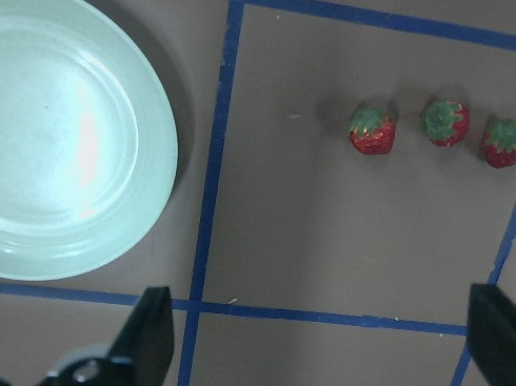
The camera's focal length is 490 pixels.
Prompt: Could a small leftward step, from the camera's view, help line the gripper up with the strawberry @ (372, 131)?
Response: no

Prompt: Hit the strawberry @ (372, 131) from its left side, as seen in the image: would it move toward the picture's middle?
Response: no

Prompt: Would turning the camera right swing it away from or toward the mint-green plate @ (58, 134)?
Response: away from

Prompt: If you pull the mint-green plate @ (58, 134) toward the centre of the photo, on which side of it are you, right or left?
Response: right

